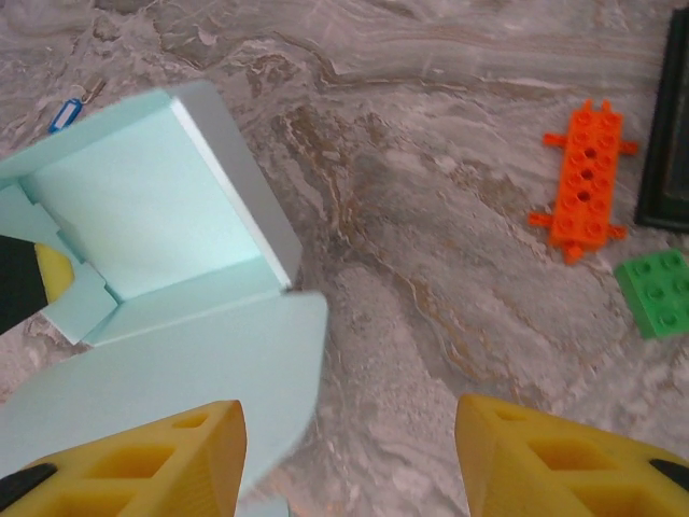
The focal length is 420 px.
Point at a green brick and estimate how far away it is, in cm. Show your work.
Location: (657, 291)
Edges: (648, 254), (664, 336)
Size in pixels = √((664 − 648)² + (336 − 254)²) = 84 px
Real size ≈ 4.9 cm
Depth = focal length × real size / size in pixels = 420 × 4.9 / 84 = 24.5 cm
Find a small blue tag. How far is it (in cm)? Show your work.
Location: (67, 113)
Edges: (50, 133), (80, 99)
Size in pixels = √((80 − 50)² + (133 − 99)²) = 45 px
Real size ≈ 4.8 cm
Depth = focal length × real size / size in pixels = 420 × 4.8 / 45 = 44.8 cm
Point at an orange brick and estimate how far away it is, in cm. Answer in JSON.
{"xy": [582, 177], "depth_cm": 28.2}
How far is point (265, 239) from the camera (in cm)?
20.3
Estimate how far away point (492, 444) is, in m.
0.072
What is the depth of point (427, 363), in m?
0.283
